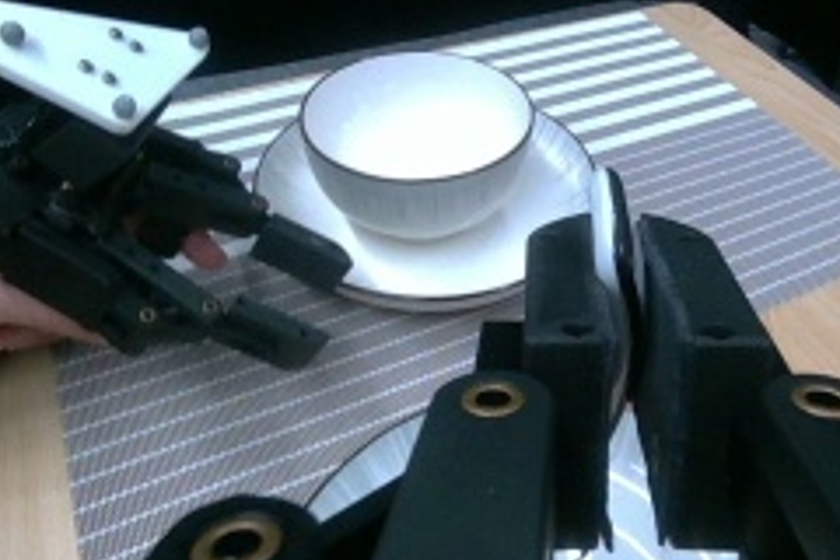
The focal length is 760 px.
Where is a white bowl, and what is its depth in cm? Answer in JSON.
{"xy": [418, 117], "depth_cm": 42.2}
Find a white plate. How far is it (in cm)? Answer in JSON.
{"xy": [421, 264], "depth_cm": 39.1}
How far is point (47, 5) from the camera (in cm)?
119.4
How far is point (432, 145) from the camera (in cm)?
42.4
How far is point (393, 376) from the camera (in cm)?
34.8
